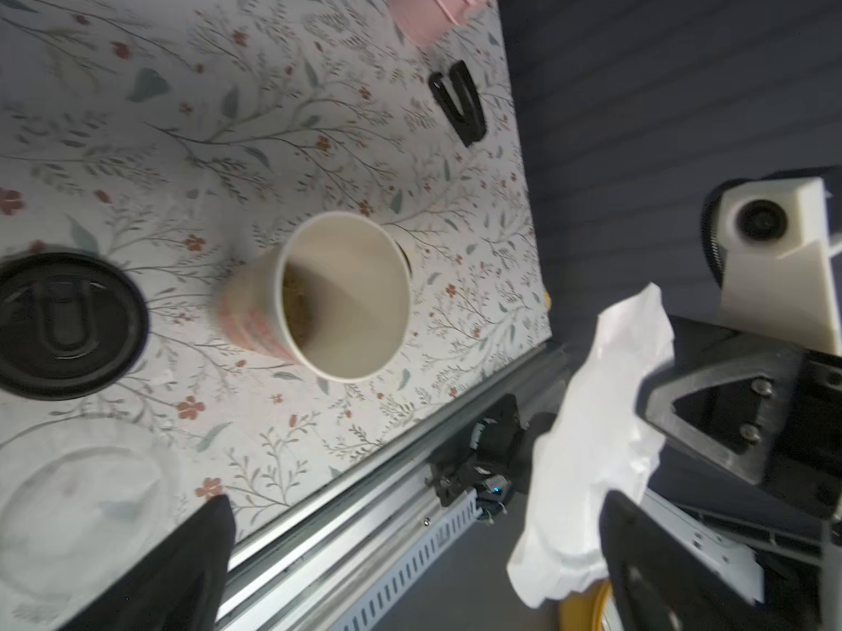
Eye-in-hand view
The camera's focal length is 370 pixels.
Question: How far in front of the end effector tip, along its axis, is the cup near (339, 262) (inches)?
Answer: 6.8 inches.

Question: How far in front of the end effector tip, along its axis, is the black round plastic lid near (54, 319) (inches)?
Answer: 5.3 inches.

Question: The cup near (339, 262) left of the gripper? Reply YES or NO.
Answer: YES.

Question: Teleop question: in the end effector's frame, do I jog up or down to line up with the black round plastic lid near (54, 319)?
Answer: Down.

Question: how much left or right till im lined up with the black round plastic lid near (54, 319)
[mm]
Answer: 221 millimeters left.

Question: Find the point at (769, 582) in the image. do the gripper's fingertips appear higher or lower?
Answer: Higher.

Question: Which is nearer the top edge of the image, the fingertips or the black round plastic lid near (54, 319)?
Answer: The black round plastic lid near (54, 319).

